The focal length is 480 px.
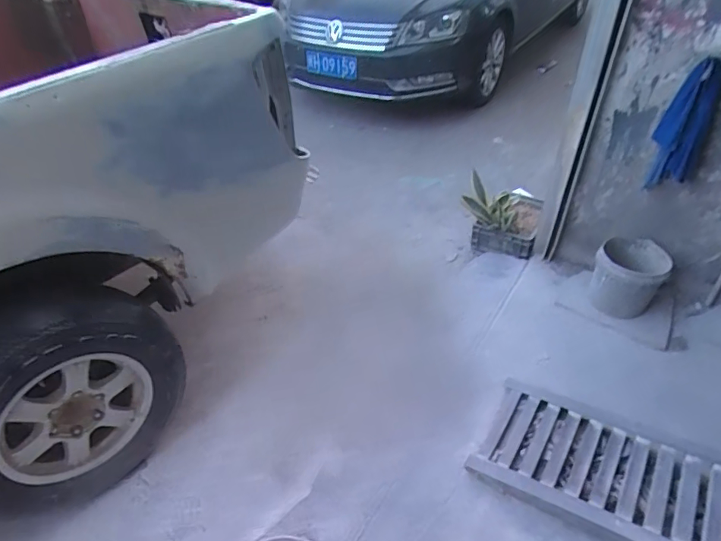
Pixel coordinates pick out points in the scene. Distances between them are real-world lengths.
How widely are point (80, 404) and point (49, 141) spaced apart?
2.329 ft

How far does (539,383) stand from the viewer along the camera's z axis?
1.440 m

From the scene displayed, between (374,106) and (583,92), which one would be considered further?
(374,106)

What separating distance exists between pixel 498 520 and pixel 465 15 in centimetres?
135.9

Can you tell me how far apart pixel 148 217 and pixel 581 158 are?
3.746ft

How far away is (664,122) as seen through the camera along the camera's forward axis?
3.833 feet

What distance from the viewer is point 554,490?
4.010 feet

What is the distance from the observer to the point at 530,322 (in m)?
1.571

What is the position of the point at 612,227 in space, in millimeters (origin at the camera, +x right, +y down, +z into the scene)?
(755, -126, 1458)

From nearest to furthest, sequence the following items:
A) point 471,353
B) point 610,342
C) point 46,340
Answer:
1. point 46,340
2. point 610,342
3. point 471,353

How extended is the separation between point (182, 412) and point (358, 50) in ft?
4.025

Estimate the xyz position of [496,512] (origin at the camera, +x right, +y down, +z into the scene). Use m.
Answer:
(0.360, 0.646, 1.238)

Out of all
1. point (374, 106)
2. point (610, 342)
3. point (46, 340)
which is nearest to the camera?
point (46, 340)

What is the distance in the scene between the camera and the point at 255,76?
0.824 m

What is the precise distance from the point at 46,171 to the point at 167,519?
1.013 m

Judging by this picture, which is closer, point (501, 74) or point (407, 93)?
point (407, 93)

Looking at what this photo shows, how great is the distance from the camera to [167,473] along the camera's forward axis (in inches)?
54.60

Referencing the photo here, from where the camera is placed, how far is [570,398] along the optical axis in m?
1.383

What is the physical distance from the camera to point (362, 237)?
1933 mm

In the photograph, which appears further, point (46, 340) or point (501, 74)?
point (501, 74)

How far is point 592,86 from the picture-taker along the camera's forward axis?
118.5cm

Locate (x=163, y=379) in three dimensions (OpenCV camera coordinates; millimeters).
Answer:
(-550, 307, 1292)

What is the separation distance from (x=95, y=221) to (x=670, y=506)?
1.416 m
